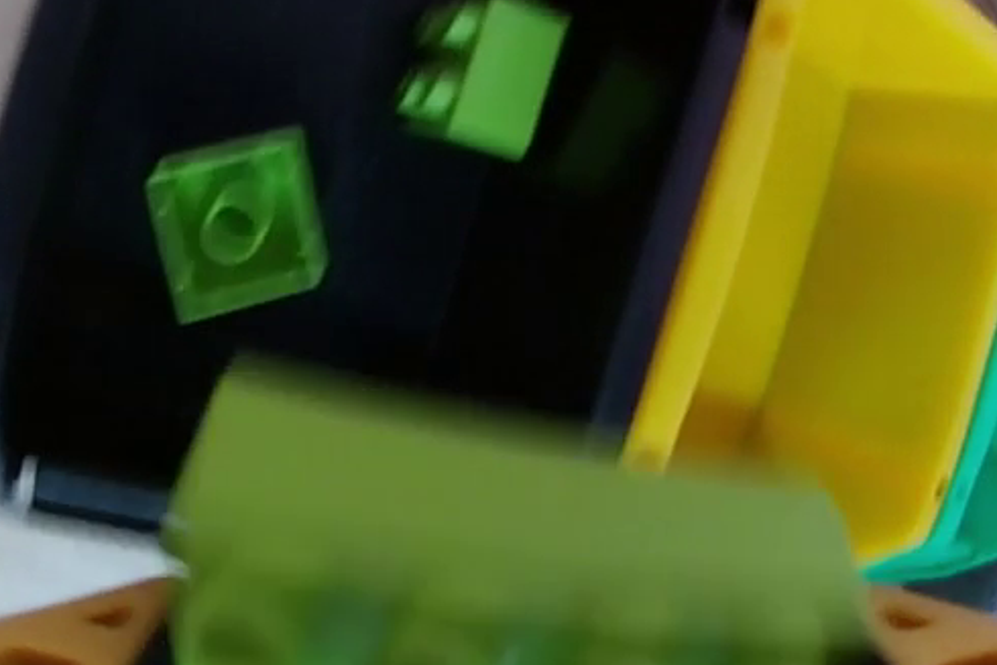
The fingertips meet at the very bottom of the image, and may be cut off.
### How would you describe where the glossy black bin at pixel (88, 45) is, relative to the fingers, on all three gripper axes? Give it in mm. Count right and up and forward as positive.
(-65, +53, +59)

### Quick one: is the yellow bin at pixel (900, 86) leftward of the tool tip? Reply YES or NO.
NO

### Along the gripper's pointing direction, how far is the fingertip plane from the yellow bin at pixel (900, 86)? Give it in mm.
177

### How far do you have to raise or lower the gripper, in its own frame, to point straight at the yellow bin at pixel (900, 86)? Give it in mm. Count up as positive.
+7

